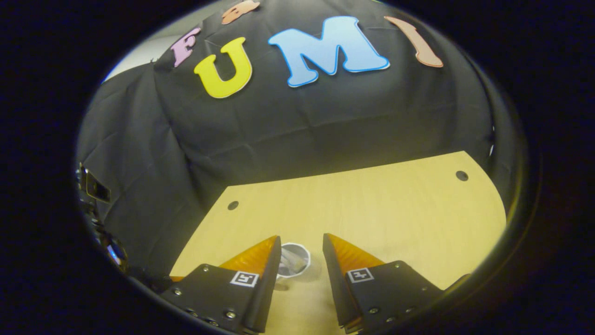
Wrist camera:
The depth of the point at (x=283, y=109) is 0.498 m.
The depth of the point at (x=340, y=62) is 0.342 m.
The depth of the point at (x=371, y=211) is 0.341 m.
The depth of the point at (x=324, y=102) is 0.448 m.
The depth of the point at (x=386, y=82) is 0.332 m.
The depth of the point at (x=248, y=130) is 0.574 m.
